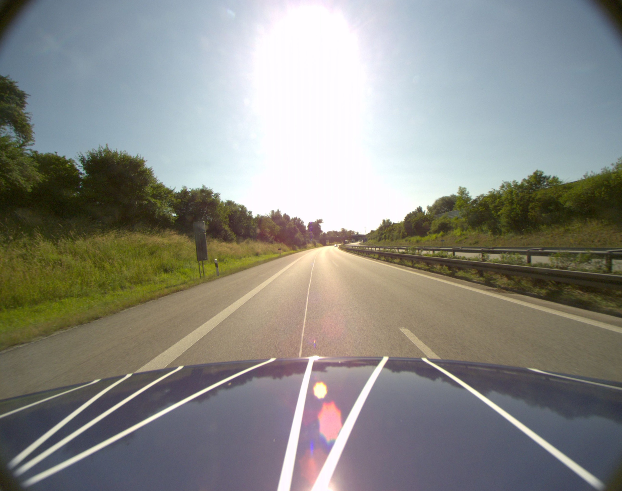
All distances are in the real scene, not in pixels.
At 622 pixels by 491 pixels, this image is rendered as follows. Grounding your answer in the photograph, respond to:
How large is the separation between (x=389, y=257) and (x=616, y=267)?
12196mm

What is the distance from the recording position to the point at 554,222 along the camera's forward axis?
2334cm

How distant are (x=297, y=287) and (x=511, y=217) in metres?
32.4

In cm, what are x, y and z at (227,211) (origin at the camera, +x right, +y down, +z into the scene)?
(-1097, -471, 2828)

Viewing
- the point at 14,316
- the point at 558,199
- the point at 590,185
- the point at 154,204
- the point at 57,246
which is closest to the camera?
the point at 14,316

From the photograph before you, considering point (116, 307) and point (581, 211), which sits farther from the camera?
point (581, 211)

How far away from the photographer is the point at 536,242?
2272cm

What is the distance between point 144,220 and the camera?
20743 mm

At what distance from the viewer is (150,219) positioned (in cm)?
1940

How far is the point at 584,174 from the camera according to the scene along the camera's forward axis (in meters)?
20.8

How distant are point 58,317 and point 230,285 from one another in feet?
16.3

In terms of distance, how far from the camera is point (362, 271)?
1353cm

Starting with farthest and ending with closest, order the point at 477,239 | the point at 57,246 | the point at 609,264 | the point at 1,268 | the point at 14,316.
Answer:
the point at 477,239, the point at 57,246, the point at 1,268, the point at 14,316, the point at 609,264

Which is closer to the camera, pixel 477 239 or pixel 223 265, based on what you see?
pixel 223 265

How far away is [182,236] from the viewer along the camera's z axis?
21.6m

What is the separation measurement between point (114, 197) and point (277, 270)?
490 inches

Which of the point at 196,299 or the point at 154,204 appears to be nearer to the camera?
the point at 196,299

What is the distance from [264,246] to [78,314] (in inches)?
1327

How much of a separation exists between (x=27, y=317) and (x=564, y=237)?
3540cm

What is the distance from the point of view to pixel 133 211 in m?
15.9

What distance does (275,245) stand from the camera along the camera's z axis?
50.5 metres

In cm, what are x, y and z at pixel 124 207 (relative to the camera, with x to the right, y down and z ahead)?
(-1343, -286, 1562)

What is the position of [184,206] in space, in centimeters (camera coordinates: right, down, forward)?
(-1507, -493, 2571)
